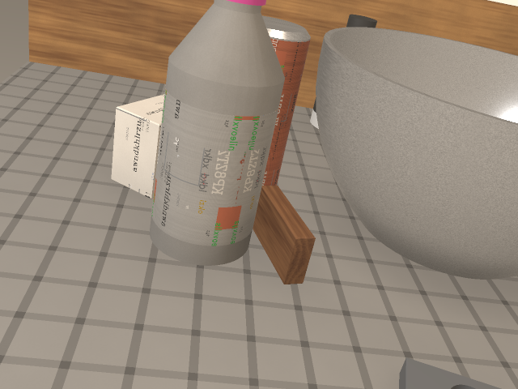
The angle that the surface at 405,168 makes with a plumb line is 15 deg.
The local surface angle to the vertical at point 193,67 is 32 deg.
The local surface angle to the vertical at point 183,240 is 1 deg.
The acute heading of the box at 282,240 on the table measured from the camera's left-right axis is 71 deg.
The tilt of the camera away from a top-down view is 63 deg.
